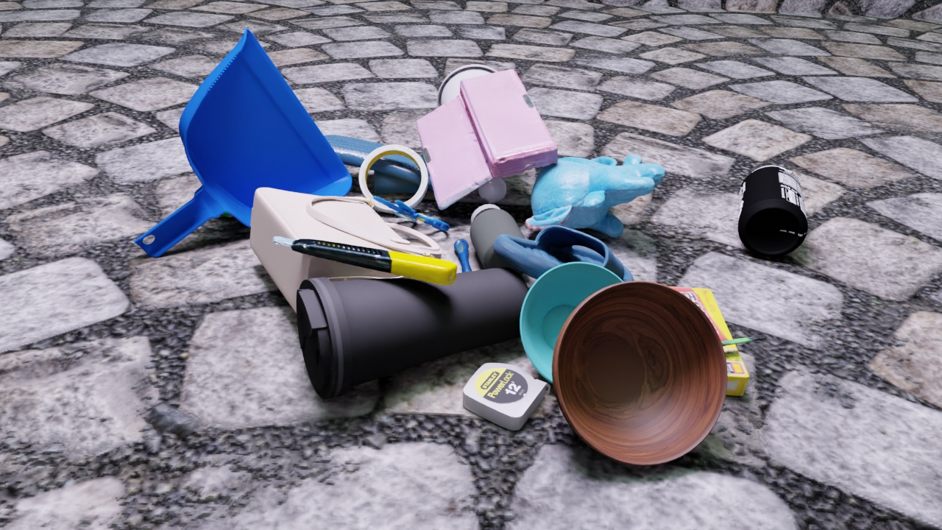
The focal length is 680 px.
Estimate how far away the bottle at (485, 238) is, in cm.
81.2
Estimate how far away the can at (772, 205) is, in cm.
89.5
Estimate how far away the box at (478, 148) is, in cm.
94.7
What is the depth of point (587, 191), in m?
0.823
